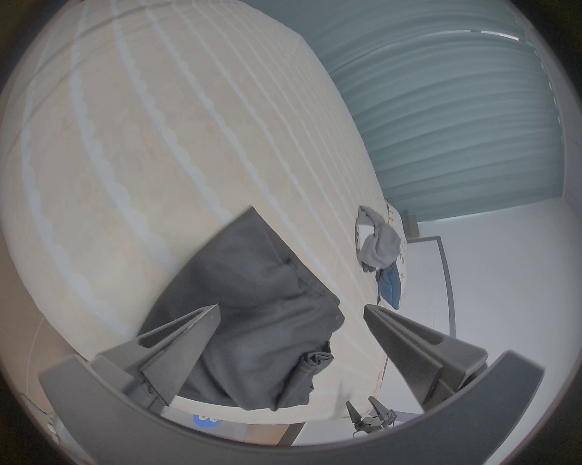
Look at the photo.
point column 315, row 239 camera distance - 306 mm
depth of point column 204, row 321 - 71 mm
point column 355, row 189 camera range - 566 mm
